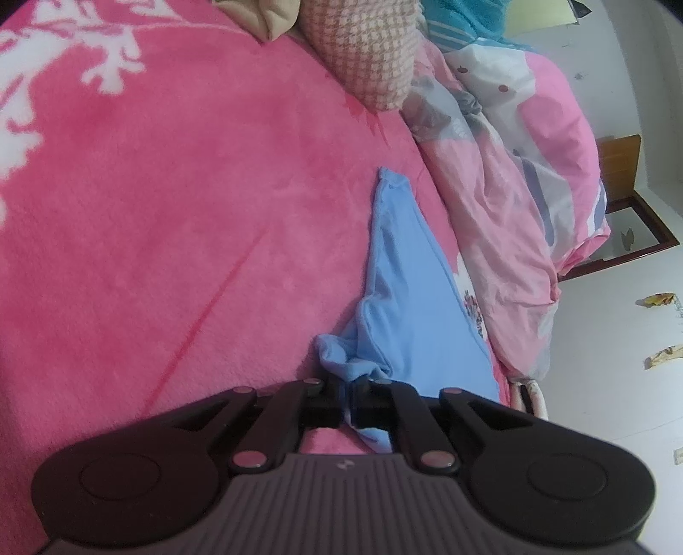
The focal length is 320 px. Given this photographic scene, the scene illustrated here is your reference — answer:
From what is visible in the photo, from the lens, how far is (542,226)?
2.046ft

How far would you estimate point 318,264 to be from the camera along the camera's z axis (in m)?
0.165

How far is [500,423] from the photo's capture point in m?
0.077

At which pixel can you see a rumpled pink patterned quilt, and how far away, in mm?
(512, 171), 577 mm

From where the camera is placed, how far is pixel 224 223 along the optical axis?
11.6cm

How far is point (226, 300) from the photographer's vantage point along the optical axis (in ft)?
0.357

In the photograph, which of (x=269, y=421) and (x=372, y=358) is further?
(x=372, y=358)

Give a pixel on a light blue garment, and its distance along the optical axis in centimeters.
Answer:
(409, 299), 21.8 centimeters

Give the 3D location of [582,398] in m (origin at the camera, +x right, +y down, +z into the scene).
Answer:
(1.345, 0.597, 1.342)

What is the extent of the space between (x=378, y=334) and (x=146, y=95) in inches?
6.28

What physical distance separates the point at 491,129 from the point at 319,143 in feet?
1.783

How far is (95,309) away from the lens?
0.218 feet

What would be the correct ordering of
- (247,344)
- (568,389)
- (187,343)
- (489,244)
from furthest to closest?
1. (568,389)
2. (489,244)
3. (247,344)
4. (187,343)

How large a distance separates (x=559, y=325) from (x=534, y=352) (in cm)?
142.4

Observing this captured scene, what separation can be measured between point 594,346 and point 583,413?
1.479ft

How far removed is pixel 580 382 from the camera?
1.413m

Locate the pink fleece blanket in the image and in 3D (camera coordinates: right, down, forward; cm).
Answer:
(171, 214), at (-5.8, -2.6, 9.5)

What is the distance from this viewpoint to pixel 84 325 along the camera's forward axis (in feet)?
0.206

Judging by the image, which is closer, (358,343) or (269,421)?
(269,421)

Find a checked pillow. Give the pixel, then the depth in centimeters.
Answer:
(366,55), 26.1 centimeters

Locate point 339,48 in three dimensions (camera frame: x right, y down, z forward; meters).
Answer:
(-0.004, -0.242, 0.250)
